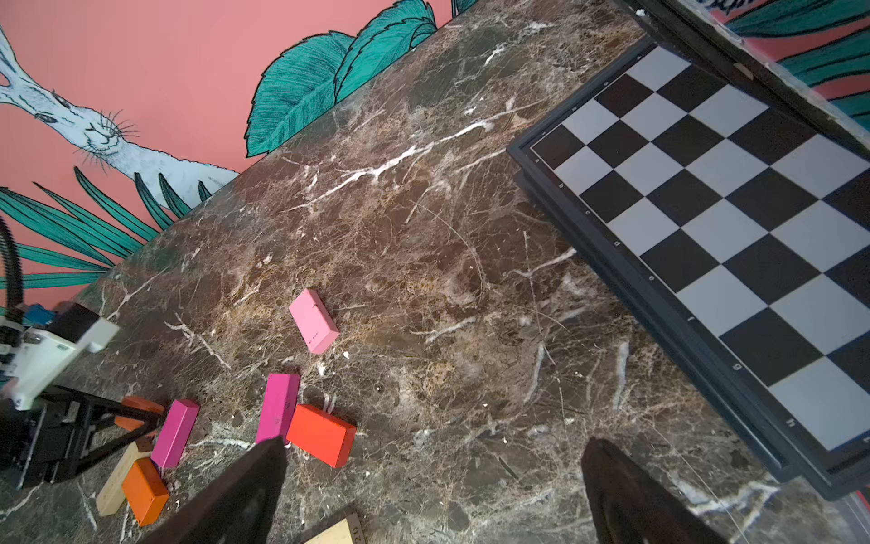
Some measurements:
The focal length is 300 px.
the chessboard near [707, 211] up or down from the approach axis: up
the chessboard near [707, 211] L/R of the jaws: right
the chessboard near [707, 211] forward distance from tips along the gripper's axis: 11.6 centimeters
